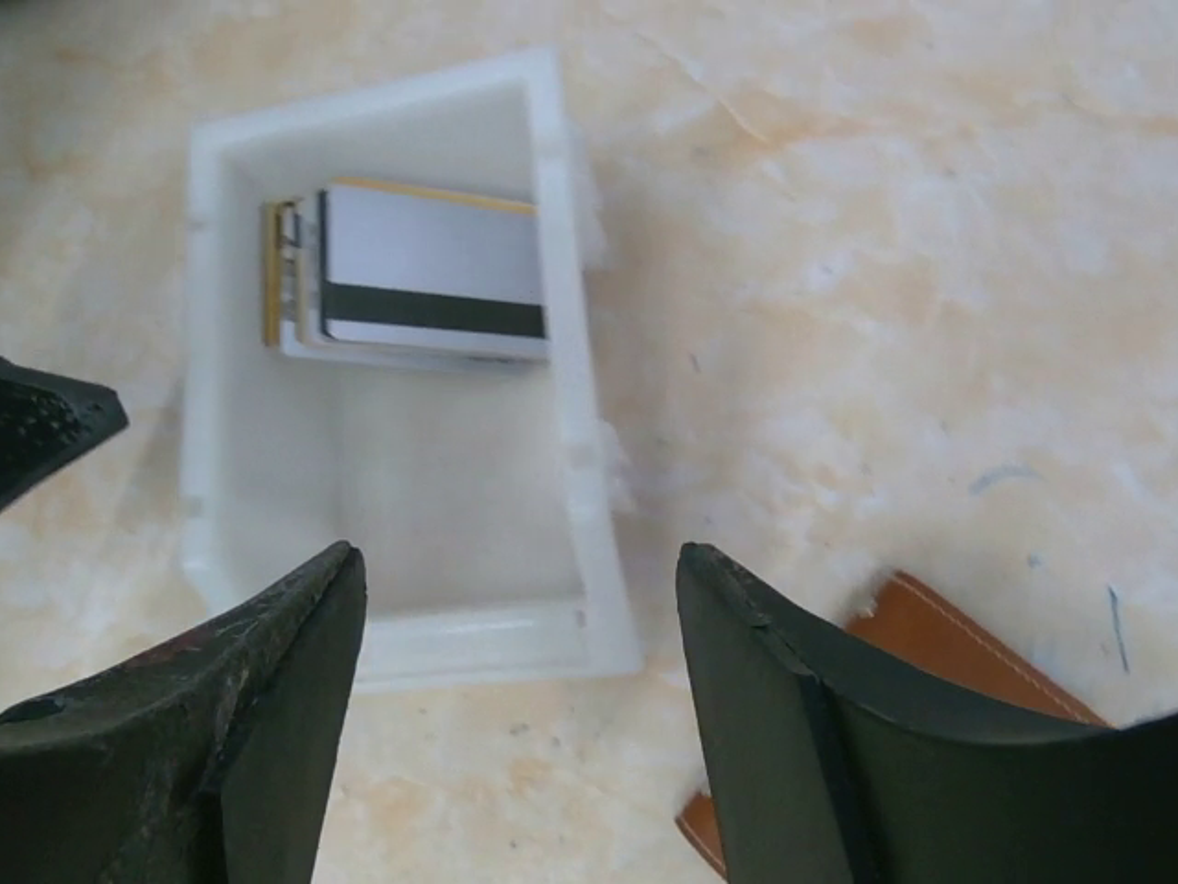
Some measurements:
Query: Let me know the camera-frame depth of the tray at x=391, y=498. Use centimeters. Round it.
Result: 30 cm or so.
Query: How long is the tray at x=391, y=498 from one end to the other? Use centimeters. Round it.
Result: It's 18 cm long.
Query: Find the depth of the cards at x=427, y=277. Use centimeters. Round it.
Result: Its depth is about 26 cm.
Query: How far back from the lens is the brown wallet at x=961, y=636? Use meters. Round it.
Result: About 0.23 m from the camera.
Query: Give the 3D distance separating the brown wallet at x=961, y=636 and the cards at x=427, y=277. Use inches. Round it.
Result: Just about 8 in.
